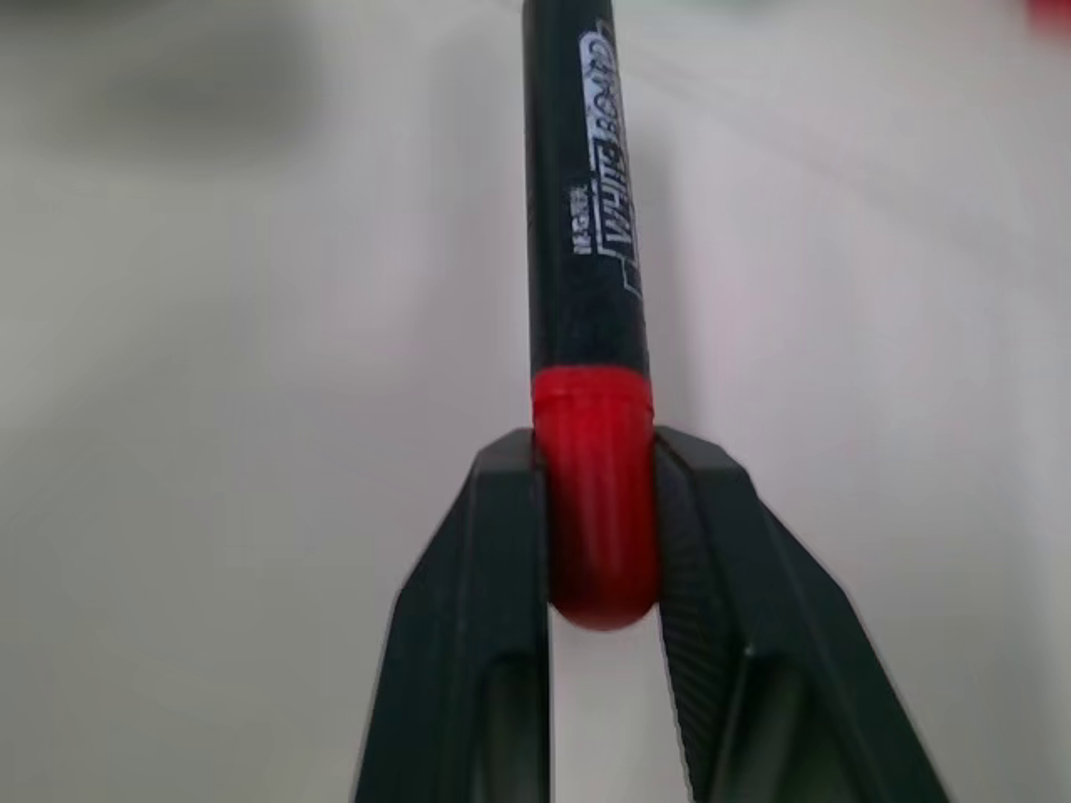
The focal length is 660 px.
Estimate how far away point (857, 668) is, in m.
0.060
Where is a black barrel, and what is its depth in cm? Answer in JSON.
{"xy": [586, 199], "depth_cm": 10.0}
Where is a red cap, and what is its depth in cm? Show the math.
Position in the image: (593, 504)
Edge pixels: (590, 367), (603, 629)
Span in the image = sqrt((603 - 590)^2 + (629 - 367)^2) = 262 px
Real span: about 3.4 cm
Depth = focal length * real span / span in the image = 660 * 3.4 / 262 = 8.6 cm
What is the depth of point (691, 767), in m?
0.073
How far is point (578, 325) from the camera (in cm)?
9.3
